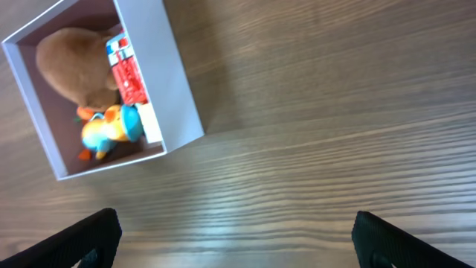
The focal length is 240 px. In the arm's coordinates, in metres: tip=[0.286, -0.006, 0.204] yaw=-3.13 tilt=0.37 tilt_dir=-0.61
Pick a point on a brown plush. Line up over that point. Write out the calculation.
Brown plush: at (71, 56)
Spot straight below the gripper: (290, 125)
Gap right in the picture ≈ -0.246 m
Gap up in the picture ≈ 0.081 m
Picture right, in the arm's axes = (cos(yaw), sin(yaw)) = (cos(-3.13), sin(-3.13)) = (-1.000, -0.012)
Picture up, in the arm's axes = (-sin(yaw), cos(yaw)) = (0.012, -1.000)
Move = gap right × picture right + gap up × picture up = -0.246 × (-1.000, -0.012) + 0.081 × (0.012, -1.000) = (0.247, -0.078) m
New position = tip + move = (0.286, -0.006) + (0.247, -0.078) = (0.533, -0.084) m
Distance to move = √(0.247² + (-0.078)²) = 0.259 m
Lined up already (within 0.02 m)? 0.259 ≥ 0.02, so no
